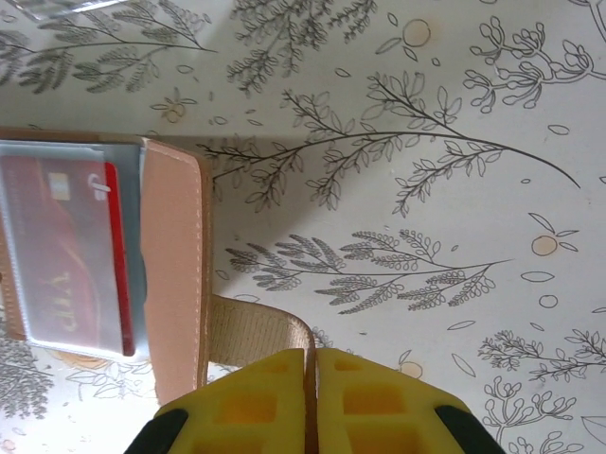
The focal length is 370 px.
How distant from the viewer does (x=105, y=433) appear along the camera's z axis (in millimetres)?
200

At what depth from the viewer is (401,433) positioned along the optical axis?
0.058m

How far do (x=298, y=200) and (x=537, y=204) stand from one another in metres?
0.088

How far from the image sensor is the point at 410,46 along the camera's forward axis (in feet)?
0.419

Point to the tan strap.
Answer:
[251,331]

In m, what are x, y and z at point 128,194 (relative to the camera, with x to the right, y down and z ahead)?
(-0.071, -0.013, 0.147)

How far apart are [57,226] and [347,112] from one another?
0.416 ft

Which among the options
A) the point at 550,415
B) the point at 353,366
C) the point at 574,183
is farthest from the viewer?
the point at 550,415

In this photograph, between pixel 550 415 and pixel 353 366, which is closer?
pixel 353 366

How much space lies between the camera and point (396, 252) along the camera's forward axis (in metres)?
0.147

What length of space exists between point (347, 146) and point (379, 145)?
0.012 metres

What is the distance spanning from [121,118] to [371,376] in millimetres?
141

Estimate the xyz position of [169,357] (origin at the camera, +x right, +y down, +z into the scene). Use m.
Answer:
(-0.057, 0.055, 0.154)

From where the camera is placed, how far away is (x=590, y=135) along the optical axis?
12.5 cm

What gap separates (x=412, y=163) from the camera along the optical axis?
13.7 cm

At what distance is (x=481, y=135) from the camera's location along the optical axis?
13.1cm

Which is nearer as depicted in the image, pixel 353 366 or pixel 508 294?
pixel 353 366

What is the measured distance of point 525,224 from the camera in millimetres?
136
